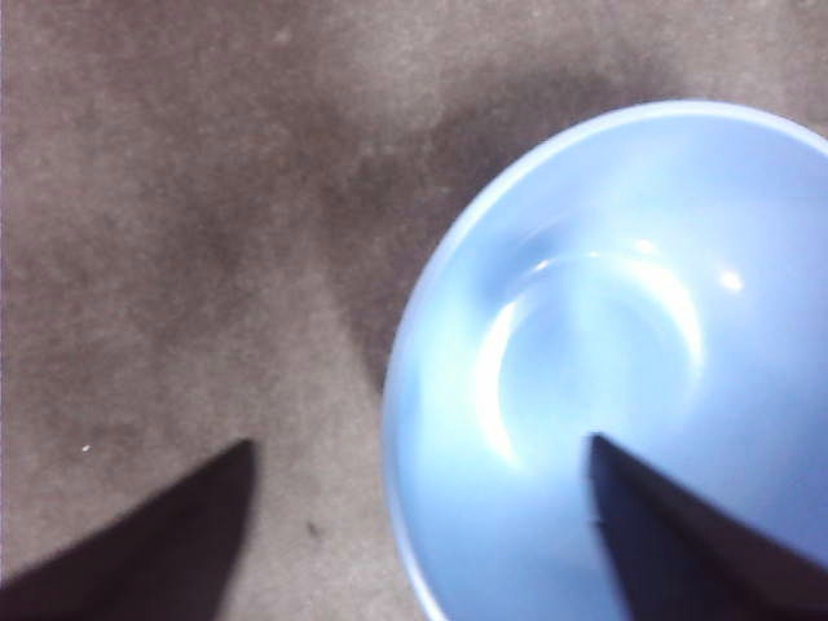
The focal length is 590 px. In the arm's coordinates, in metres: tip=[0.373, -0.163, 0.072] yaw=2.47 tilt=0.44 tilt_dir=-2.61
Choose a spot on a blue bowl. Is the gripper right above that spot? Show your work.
Blue bowl: at (621, 351)
Spot straight below the gripper: (423, 447)
Offset right in the picture ~ 0.063 m
Offset up in the picture ~ 0.019 m
Picture right, in the arm's axes = (cos(yaw), sin(yaw)) = (cos(2.47), sin(2.47)) = (-0.783, 0.622)
Picture up, in the arm's axes = (-sin(yaw), cos(yaw)) = (-0.622, -0.783)
Move = offset right * picture right + offset up * picture up = 0.063 * (-0.783, 0.622) + 0.019 * (-0.622, -0.783) = (-0.061, 0.024) m
Goal = tip + move = (0.373, -0.163) + (-0.061, 0.024) = (0.312, -0.139) m
Length of the move = sqrt((-0.061)**2 + 0.024**2) = 0.066 m
Lined up (within 0.02 m)? 0.066 >= 0.02, so no
